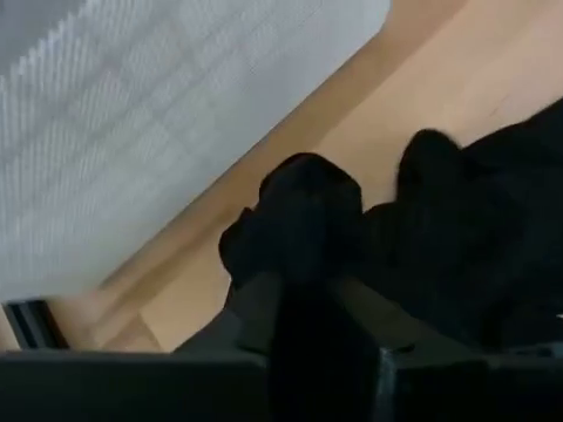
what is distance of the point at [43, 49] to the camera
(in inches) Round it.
4 in.
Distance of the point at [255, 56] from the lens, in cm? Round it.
19 cm.
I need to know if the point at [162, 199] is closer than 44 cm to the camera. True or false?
True.
